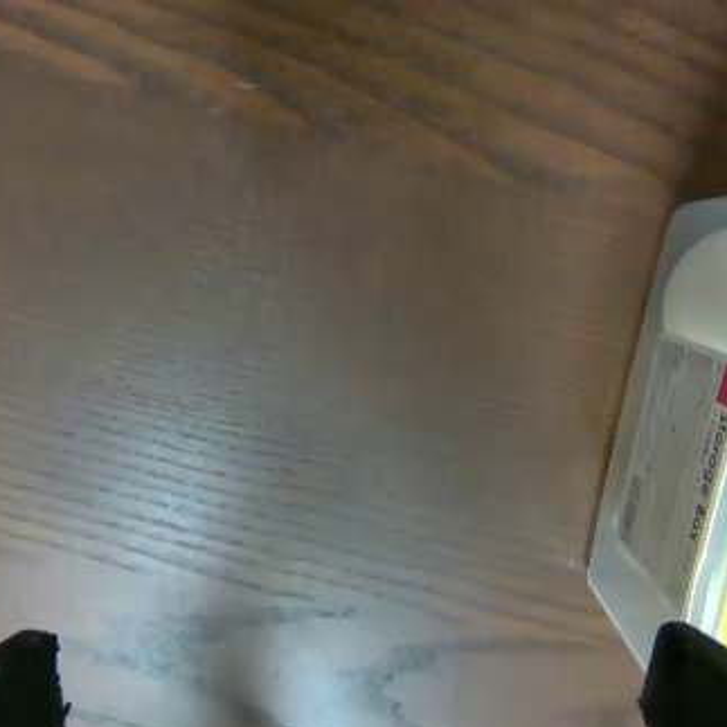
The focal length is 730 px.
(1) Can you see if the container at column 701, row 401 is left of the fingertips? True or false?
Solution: False
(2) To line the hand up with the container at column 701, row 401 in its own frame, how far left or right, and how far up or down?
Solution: Right: 114mm, down: 27mm
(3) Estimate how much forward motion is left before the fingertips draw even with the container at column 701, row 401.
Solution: About 135mm
